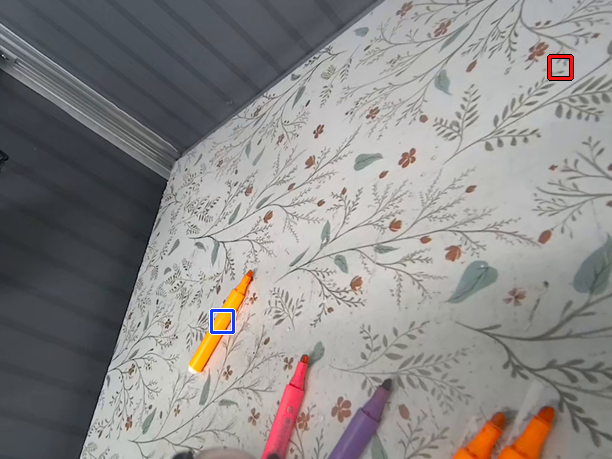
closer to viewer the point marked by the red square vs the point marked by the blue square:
point marked by the red square
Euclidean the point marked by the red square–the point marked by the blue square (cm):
34.2
